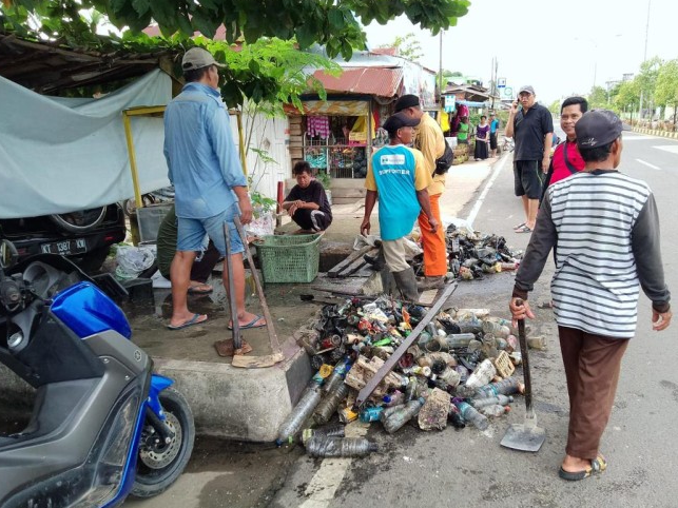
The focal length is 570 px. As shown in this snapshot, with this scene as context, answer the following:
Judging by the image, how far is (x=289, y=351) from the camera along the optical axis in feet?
12.7

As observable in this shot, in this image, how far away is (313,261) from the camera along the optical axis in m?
5.61

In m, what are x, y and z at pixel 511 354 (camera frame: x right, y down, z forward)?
(1.29, 0.75, 4.24)

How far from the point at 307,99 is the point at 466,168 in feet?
31.4

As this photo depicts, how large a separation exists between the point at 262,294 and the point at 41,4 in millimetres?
3503

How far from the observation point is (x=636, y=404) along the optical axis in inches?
144

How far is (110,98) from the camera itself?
5786mm

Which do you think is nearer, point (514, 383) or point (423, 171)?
point (514, 383)

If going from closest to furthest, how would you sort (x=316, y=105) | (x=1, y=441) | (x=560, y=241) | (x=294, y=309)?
1. (x=1, y=441)
2. (x=560, y=241)
3. (x=294, y=309)
4. (x=316, y=105)

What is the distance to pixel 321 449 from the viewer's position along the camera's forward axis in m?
3.26

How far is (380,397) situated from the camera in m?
3.71

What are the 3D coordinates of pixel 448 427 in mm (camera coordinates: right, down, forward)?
(678, 1072, 3500)

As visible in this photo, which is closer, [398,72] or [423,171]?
[423,171]

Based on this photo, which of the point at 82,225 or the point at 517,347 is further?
the point at 82,225

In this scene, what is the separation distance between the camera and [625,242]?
2.71 m

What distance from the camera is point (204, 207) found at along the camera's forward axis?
4.00 metres

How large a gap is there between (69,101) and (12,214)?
133 centimetres

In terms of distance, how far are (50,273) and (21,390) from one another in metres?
1.82

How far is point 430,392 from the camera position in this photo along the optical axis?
12.1 ft

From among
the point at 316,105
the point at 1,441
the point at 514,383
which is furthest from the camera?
the point at 316,105

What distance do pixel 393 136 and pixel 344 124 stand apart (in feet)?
26.2

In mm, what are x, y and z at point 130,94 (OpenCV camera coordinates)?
(-2155, -1649, 5906)

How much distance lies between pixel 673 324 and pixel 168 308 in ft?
14.6
